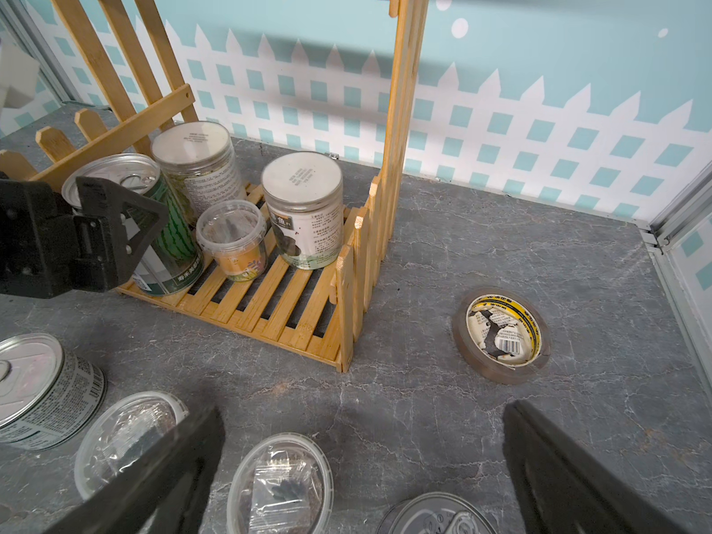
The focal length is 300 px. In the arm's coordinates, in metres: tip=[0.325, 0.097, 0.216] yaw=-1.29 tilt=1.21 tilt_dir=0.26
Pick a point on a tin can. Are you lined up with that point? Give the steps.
Tin can: pixel (28, 392)
Spot straight below the gripper: (352, 505)
Gap right in the picture ≈ -0.259 m
Gap up in the picture ≈ 0.057 m
Picture right, in the arm's axes = (cos(yaw), sin(yaw)) = (cos(-1.29), sin(-1.29)) = (0.277, -0.961)
Picture up, in the arm's axes = (-sin(yaw), cos(yaw)) = (0.961, 0.277)
Move = gap right × picture right + gap up × picture up = -0.259 × (0.277, -0.961) + 0.057 × (0.961, 0.277) = (-0.017, 0.265) m
Target = tip + move = (0.325, 0.097) + (-0.017, 0.265) = (0.308, 0.362) m
Distance to move = √((-0.017)² + 0.265²) = 0.266 m
Lined up (within 0.02 m)? 0.266 ≥ 0.02, so no
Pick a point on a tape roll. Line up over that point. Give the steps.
Tape roll: pixel (482, 299)
Spot straight below the gripper: (352, 505)
Gap right in the picture ≈ 0.148 m
Gap up in the picture ≈ 0.181 m
Picture right, in the arm's axes = (cos(yaw), sin(yaw)) = (cos(-1.29), sin(-1.29)) = (0.277, -0.961)
Picture up, in the arm's axes = (-sin(yaw), cos(yaw)) = (0.961, 0.277)
Move = gap right × picture right + gap up × picture up = 0.148 × (0.277, -0.961) + 0.181 × (0.961, 0.277) = (0.215, -0.092) m
Target = tip + move = (0.325, 0.097) + (0.215, -0.092) = (0.540, 0.005) m
Distance to move = √(0.215² + (-0.092)²) = 0.234 m
Already lined up (within 0.02 m)? 0.234 ≥ 0.02, so no
